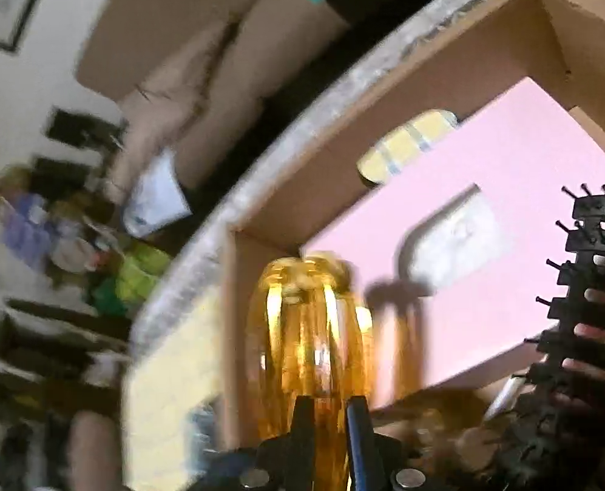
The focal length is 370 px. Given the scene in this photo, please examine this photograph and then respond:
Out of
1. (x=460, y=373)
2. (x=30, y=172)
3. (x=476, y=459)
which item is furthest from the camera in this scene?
(x=30, y=172)

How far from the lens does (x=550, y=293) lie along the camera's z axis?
0.374 ft

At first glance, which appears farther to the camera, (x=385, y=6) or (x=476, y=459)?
(x=385, y=6)

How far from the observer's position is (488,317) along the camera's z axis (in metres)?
0.13

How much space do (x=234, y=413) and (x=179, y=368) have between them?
0.31 metres

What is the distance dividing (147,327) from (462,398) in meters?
0.57

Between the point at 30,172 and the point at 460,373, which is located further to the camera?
the point at 30,172

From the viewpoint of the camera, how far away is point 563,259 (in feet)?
0.38

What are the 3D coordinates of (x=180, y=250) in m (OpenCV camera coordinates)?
(-0.416, 0.008, 1.236)

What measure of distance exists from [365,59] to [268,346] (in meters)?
0.35

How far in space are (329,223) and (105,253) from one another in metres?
1.34

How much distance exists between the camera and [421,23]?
320 millimetres

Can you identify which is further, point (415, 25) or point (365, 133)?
point (415, 25)

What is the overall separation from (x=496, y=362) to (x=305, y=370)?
0.241 feet

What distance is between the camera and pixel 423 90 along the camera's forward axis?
0.16 m

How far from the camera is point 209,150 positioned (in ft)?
2.99

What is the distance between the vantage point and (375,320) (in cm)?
17.5

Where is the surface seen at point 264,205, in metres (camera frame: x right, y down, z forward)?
(-0.021, -0.023, 0.210)

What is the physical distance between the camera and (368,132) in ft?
0.59

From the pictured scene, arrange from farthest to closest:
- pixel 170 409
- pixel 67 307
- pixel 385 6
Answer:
pixel 67 307
pixel 385 6
pixel 170 409

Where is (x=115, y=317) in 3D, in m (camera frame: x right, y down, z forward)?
(-0.832, 0.287, 1.492)

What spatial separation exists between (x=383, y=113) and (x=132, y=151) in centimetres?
103.6

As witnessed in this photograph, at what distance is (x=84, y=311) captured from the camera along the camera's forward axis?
5.793 feet
